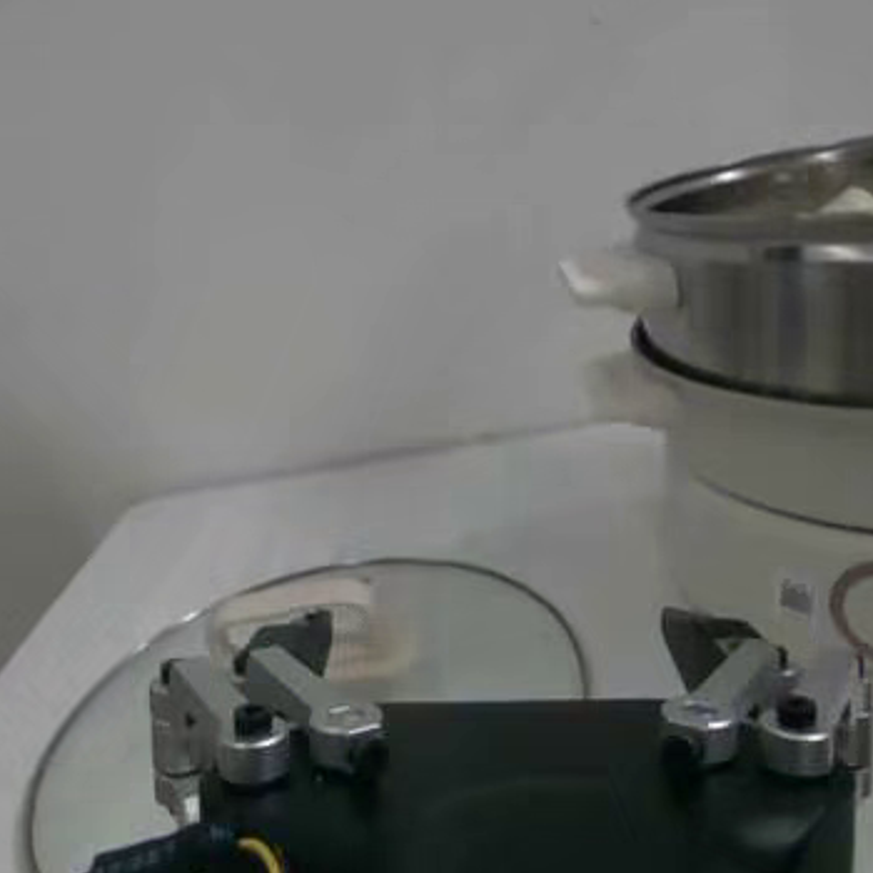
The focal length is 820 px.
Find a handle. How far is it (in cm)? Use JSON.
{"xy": [617, 278], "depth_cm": 37.3}
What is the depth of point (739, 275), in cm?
32.5
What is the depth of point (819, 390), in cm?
31.6
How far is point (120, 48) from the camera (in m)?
0.615
